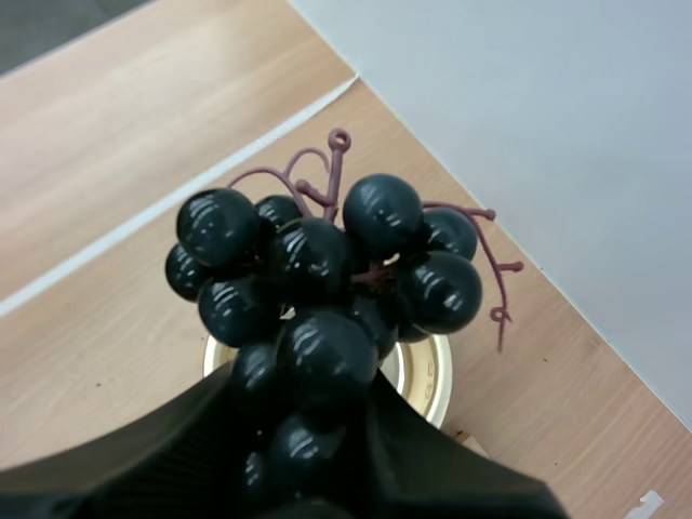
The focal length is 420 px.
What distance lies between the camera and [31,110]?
0.42 metres

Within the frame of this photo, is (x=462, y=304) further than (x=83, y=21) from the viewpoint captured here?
No

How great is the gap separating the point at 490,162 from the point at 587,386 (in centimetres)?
20.7

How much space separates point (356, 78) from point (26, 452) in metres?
0.45

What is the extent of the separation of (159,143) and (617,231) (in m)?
0.41

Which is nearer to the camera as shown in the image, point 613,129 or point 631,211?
point 613,129

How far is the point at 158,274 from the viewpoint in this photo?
14.64 inches

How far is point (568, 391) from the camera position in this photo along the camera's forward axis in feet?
1.15

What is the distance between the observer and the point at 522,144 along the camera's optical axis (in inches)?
12.01

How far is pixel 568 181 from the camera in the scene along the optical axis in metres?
0.29

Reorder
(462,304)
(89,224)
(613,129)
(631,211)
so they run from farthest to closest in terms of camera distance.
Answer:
(89,224) → (631,211) → (613,129) → (462,304)

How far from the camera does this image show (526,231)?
369 millimetres

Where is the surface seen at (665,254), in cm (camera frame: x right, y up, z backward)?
(19.7, 0.6, -25.8)

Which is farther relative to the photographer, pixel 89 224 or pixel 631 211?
pixel 89 224

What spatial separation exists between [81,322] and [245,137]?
0.742ft

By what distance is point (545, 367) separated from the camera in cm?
35.7

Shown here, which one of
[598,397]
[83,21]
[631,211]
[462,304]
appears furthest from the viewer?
[83,21]

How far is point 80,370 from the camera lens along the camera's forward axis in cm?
34.5

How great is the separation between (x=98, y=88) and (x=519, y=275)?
1.510 ft

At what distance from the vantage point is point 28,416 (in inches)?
13.09

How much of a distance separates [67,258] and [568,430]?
45.7cm

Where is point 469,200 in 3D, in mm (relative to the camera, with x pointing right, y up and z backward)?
(117, 61, -403)

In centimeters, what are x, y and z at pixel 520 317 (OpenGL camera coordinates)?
(15.2, -4.7, -37.0)
